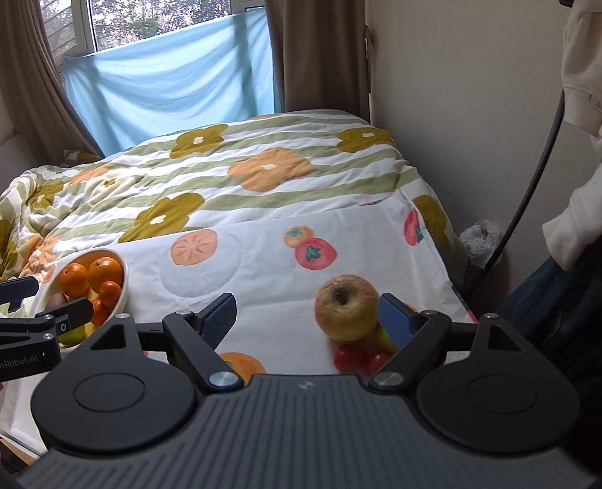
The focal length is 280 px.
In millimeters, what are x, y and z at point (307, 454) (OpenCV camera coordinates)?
(1, 38, 36)

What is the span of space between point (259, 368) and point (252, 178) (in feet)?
2.344

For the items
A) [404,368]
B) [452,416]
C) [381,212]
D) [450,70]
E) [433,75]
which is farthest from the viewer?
[433,75]

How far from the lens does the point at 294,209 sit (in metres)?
0.773

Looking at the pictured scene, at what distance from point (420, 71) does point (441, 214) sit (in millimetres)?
629

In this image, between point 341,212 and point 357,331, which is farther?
point 341,212

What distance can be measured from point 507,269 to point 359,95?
1.160 metres

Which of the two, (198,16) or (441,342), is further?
(198,16)

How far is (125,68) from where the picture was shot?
1171 millimetres

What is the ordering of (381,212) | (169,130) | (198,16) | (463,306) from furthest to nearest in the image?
(169,130), (198,16), (381,212), (463,306)

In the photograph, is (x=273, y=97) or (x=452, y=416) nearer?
(x=452, y=416)

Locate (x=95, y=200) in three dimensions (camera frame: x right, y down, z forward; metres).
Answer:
(-0.854, -0.127, 0.913)

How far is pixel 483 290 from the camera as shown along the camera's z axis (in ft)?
2.762

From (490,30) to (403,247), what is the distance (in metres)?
0.707

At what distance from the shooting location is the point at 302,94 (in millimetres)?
1405

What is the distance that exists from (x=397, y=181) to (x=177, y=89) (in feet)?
4.372

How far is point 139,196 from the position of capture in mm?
921

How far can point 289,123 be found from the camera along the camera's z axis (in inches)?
46.98

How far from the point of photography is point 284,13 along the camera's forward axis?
42.07 inches

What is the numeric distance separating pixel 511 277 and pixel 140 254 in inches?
38.34

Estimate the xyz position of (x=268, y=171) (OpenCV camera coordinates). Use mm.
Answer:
(-122, -200, 926)

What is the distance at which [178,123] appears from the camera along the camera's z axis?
4.844ft

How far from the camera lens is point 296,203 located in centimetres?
79.7
